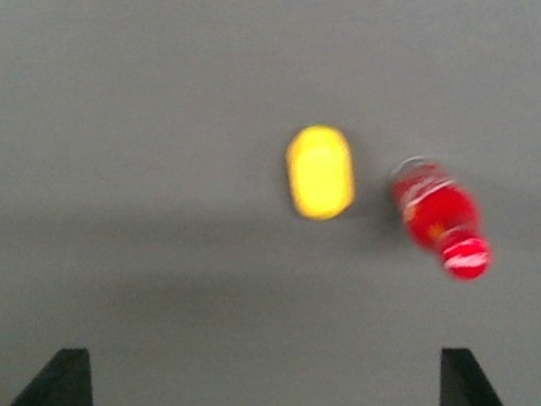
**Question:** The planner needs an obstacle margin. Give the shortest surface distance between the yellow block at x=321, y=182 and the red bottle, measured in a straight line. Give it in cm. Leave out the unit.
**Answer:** 2.8

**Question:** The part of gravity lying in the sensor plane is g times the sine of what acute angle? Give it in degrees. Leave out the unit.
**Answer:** 16

